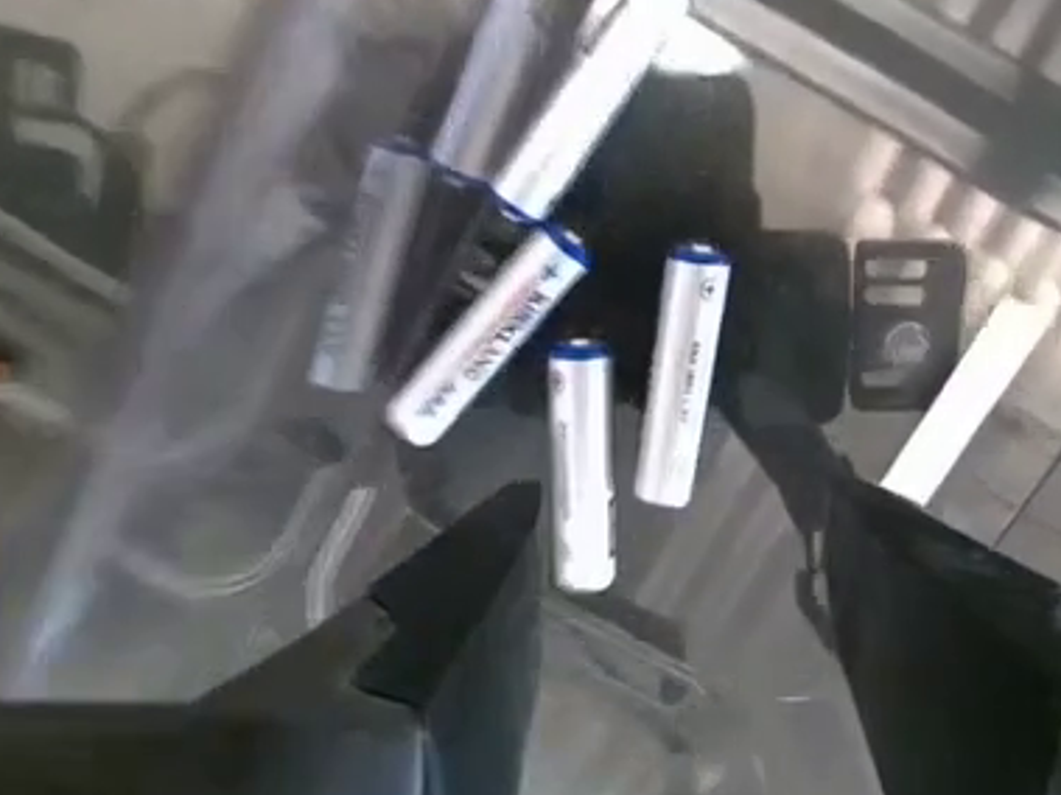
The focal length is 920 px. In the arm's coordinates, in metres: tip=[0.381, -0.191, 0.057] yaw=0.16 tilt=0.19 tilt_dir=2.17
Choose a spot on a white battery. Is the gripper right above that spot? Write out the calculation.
White battery: pixel (692, 292)
Spot straight below the gripper: (685, 419)
Offset right in the picture: about 0.002 m
Offset up in the picture: about 0.022 m
Picture right, in the arm's axes = (cos(yaw), sin(yaw)) = (cos(0.16), sin(0.16)) = (0.987, 0.159)
Picture up, in the arm's axes = (-sin(yaw), cos(yaw)) = (-0.159, 0.987)
Move = offset right * picture right + offset up * picture up = 0.002 * (0.987, 0.159) + 0.022 * (-0.159, 0.987) = (-0.002, 0.022) m
New position = tip + move = (0.381, -0.191) + (-0.002, 0.022) = (0.379, -0.169) m
Distance to move = sqrt((-0.002)^2 + 0.022^2) = 0.022 m
Lined up (within 0.02 m)? 0.022 >= 0.02, so no
